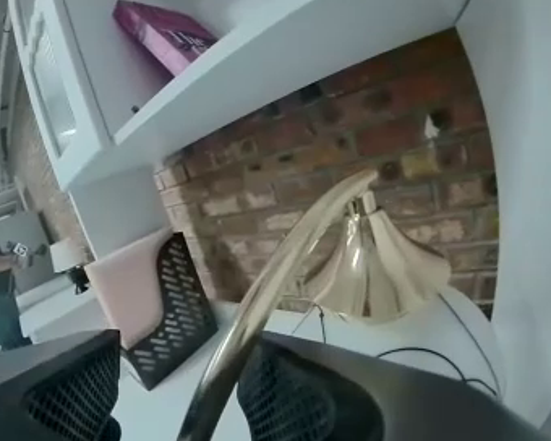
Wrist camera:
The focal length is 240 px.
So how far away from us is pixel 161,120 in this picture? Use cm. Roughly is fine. 25 centimeters, roughly.
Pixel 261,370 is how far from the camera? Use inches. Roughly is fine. It's about 3 inches away.
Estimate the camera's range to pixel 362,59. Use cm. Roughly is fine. About 32 centimeters.
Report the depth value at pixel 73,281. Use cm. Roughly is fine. It's about 119 centimeters away.
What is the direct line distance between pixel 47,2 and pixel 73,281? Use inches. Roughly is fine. About 63 inches apart.
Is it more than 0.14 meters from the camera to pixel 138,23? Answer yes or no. yes
